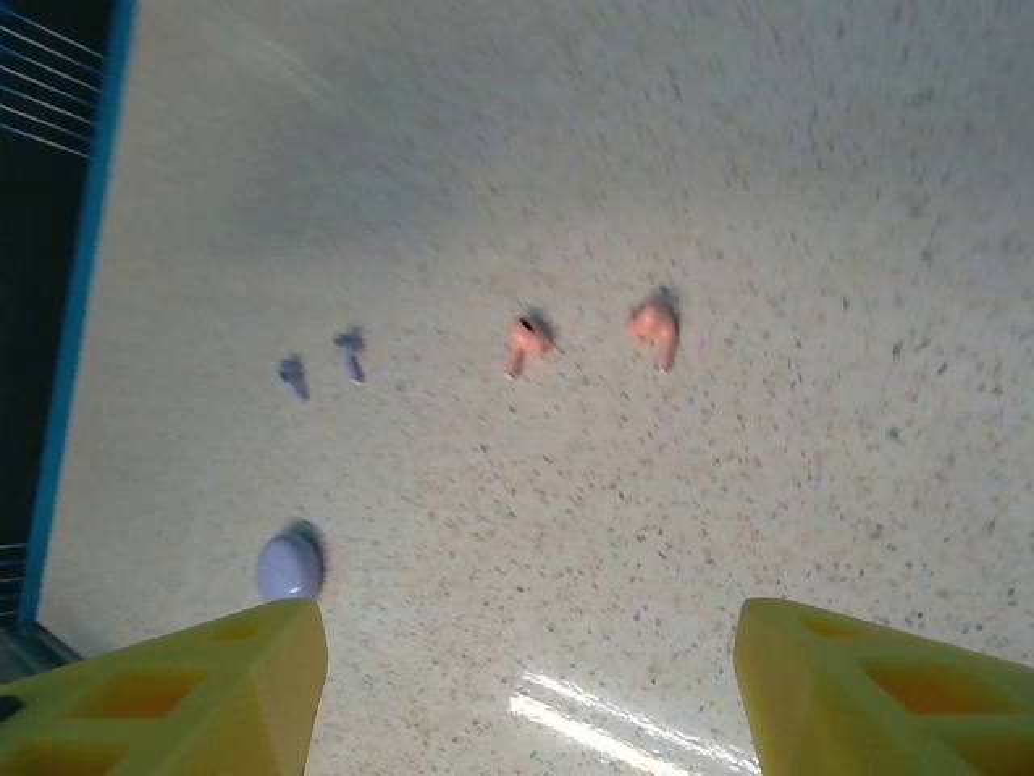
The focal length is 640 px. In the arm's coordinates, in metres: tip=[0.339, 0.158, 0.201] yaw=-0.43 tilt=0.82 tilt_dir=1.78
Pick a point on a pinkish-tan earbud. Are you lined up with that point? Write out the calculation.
Pinkish-tan earbud: at (651, 324)
Spot straight below the gripper: (788, 547)
Offset right in the picture ~ -0.047 m
Offset up in the picture ~ 0.096 m
Picture right, in the arm's axes = (cos(yaw), sin(yaw)) = (cos(-0.43), sin(-0.43)) = (0.909, -0.417)
Picture up, in the arm's axes = (-sin(yaw), cos(yaw)) = (0.417, 0.909)
Move = offset right * picture right + offset up * picture up = -0.047 * (0.909, -0.417) + 0.096 * (0.417, 0.909) = (-0.003, 0.107) m
Goal = tip + move = (0.339, 0.158) + (-0.003, 0.107) = (0.336, 0.265) m
Distance to move = sqrt((-0.003)**2 + 0.107**2) = 0.107 m
Lined up (within 0.02 m)? 0.107 >= 0.02, so no
